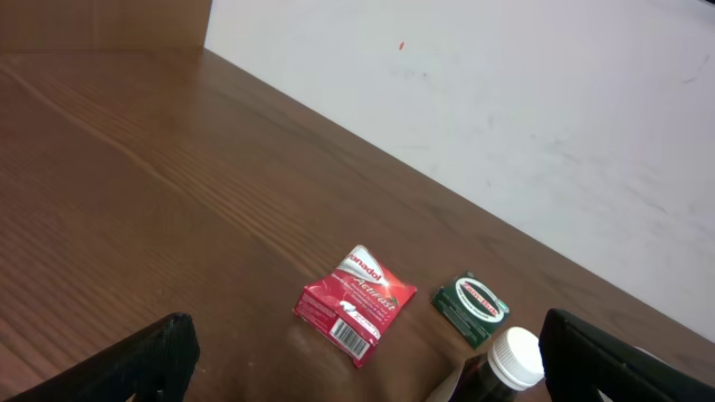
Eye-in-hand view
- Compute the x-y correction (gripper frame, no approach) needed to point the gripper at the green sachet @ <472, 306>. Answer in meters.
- It's 0.110 meters right and 0.177 meters down in the gripper's frame.
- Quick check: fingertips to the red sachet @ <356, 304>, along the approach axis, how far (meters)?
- That'd be 0.149 meters.
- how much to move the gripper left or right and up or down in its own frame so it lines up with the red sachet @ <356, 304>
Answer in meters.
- The alignment correction needed for the red sachet @ <356, 304> in the gripper's own frame is 0.002 meters left and 0.125 meters down.
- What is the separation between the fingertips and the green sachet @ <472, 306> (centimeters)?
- My estimate: 29.1 centimeters.
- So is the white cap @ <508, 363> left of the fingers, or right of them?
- Should be right.
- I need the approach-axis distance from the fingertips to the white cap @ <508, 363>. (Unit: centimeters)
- I'd say 7.2 centimeters.
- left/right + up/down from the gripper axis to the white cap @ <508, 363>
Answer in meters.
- In gripper coordinates, pointing the fingers straight at the white cap @ <508, 363> calls for a shift of 0.084 meters right and 0.099 meters down.
